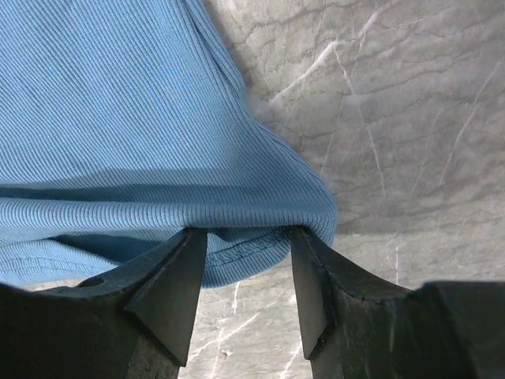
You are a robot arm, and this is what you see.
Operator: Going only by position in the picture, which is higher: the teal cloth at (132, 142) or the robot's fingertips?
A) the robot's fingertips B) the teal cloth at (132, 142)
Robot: B) the teal cloth at (132, 142)
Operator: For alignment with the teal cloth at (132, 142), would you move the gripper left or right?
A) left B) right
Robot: A) left
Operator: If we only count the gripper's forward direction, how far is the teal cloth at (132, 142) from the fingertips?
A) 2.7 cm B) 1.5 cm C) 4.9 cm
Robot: B) 1.5 cm
